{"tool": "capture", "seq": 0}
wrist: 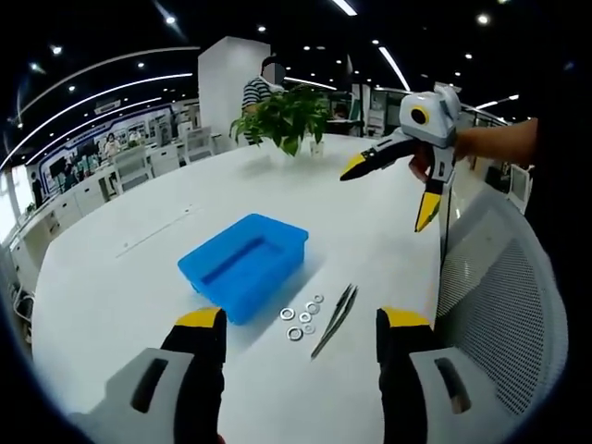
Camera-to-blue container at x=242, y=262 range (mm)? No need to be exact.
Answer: 309
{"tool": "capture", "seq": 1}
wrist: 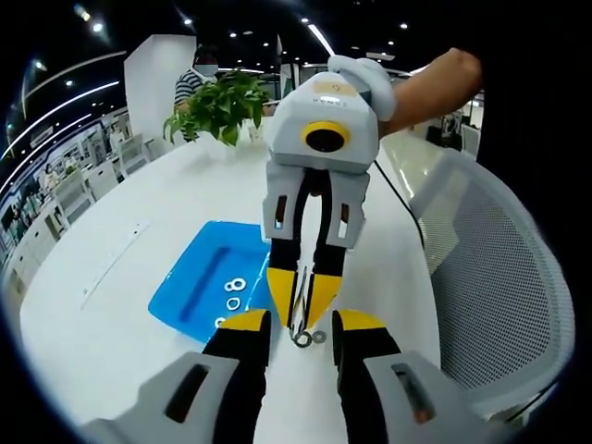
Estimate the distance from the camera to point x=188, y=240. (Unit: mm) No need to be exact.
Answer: 322
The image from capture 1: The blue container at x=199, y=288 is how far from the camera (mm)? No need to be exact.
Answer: 236
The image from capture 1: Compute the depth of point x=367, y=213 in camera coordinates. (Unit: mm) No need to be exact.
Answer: 366
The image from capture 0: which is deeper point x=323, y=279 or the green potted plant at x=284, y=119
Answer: green potted plant at x=284, y=119
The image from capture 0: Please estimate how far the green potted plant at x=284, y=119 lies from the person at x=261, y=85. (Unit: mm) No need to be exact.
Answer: 976
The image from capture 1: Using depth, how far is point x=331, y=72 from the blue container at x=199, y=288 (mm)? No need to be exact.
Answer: 284
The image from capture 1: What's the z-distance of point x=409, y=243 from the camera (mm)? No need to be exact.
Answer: 294
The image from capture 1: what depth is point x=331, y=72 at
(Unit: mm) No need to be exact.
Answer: 102
